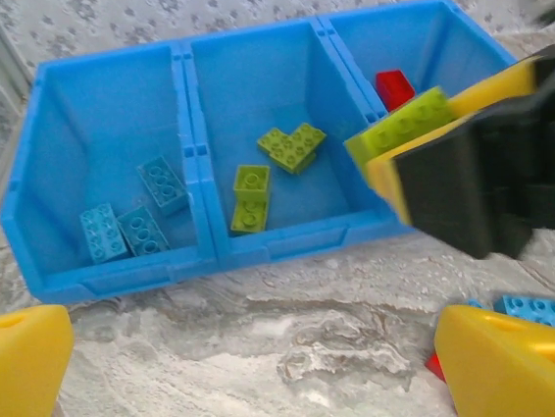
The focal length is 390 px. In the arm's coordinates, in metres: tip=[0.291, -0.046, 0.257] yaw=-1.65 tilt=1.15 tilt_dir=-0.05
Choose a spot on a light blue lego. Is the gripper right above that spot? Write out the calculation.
Light blue lego: pixel (106, 244)
Spot straight below the gripper: below the image
Error right in the image ~ -0.153 m
Error up in the image ~ 0.157 m
Image right, in the arm's axes = (cos(yaw), sin(yaw)) = (cos(-1.65), sin(-1.65)) = (-0.079, -0.997)
Image up, in the arm's axes = (-sin(yaw), cos(yaw)) = (0.997, -0.079)
Move = error right * image right + error up * image up = -0.153 * (-0.079, -0.997) + 0.157 * (0.997, -0.079) = (0.169, 0.140) m
Target = tip + move = (0.291, -0.046) + (0.169, 0.140) = (0.460, 0.094) m
Length of the move = sqrt(0.169**2 + 0.140**2) = 0.219 m
Lined up (within 0.02 m)? 0.219 >= 0.02, so no
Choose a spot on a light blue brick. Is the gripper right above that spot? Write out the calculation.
Light blue brick: pixel (145, 237)
Spot straight below the gripper: below the image
Error right in the image ~ -0.119 m
Error up in the image ~ 0.168 m
Image right, in the arm's axes = (cos(yaw), sin(yaw)) = (cos(-1.65), sin(-1.65)) = (-0.079, -0.997)
Image up, in the arm's axes = (-sin(yaw), cos(yaw)) = (0.997, -0.079)
Move = error right * image right + error up * image up = -0.119 * (-0.079, -0.997) + 0.168 * (0.997, -0.079) = (0.177, 0.105) m
Target = tip + move = (0.291, -0.046) + (0.177, 0.105) = (0.468, 0.059) m
Length of the move = sqrt(0.177**2 + 0.105**2) = 0.206 m
Lined up (within 0.02 m)? 0.206 >= 0.02, so no
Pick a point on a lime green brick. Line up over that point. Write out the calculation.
Lime green brick: pixel (252, 185)
Spot straight below the gripper: below the image
Error right in the image ~ -0.013 m
Error up in the image ~ 0.210 m
Image right, in the arm's axes = (cos(yaw), sin(yaw)) = (cos(-1.65), sin(-1.65)) = (-0.079, -0.997)
Image up, in the arm's axes = (-sin(yaw), cos(yaw)) = (0.997, -0.079)
Move = error right * image right + error up * image up = -0.013 * (-0.079, -0.997) + 0.210 * (0.997, -0.079) = (0.210, -0.004) m
Target = tip + move = (0.291, -0.046) + (0.210, -0.004) = (0.501, -0.050) m
Length of the move = sqrt(0.210**2 + (-0.004)**2) = 0.210 m
Lined up to begin with (within 0.02 m)? 0.210 >= 0.02, so no
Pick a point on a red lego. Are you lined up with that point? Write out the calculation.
Red lego: pixel (395, 90)
Spot straight below the gripper: below the image
Error right in the image ~ 0.163 m
Error up in the image ~ 0.357 m
Image right, in the arm's axes = (cos(yaw), sin(yaw)) = (cos(-1.65), sin(-1.65)) = (-0.079, -0.997)
Image up, in the arm's axes = (-sin(yaw), cos(yaw)) = (0.997, -0.079)
Move = error right * image right + error up * image up = 0.163 * (-0.079, -0.997) + 0.357 * (0.997, -0.079) = (0.343, -0.191) m
Target = tip + move = (0.291, -0.046) + (0.343, -0.191) = (0.634, -0.237) m
Length of the move = sqrt(0.343**2 + (-0.191)**2) = 0.393 m
Lined up (within 0.02 m)? 0.393 >= 0.02, so no
